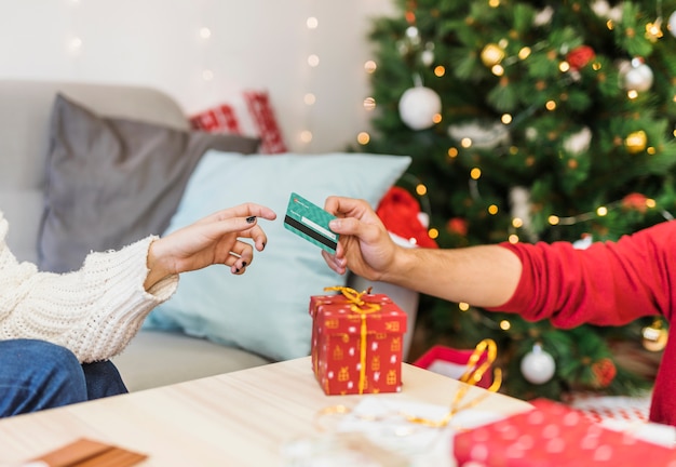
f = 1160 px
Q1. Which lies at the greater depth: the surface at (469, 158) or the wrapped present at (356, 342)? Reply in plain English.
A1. For the surface at (469, 158) versus the wrapped present at (356, 342), the deeper object is the surface at (469, 158).

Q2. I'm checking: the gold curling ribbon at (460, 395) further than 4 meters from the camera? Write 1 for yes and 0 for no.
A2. 0

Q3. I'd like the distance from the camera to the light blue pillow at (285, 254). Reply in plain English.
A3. From the viewpoint of this photo, the light blue pillow at (285, 254) is 2.11 meters away.

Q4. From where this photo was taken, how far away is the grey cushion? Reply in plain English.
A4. The z-distance from the camera to the grey cushion is 2.32 meters.

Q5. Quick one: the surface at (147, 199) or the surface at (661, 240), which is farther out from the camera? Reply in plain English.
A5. Of the pair the surface at (661, 240) and the surface at (147, 199), the one farther out is the surface at (147, 199).

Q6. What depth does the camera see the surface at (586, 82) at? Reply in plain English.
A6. The picture puts the surface at (586, 82) at a depth of 2.66 meters.

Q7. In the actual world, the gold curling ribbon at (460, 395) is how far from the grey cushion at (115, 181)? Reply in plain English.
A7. In the real scene, the gold curling ribbon at (460, 395) and the grey cushion at (115, 181) are separated by 1.01 meters, point to point.

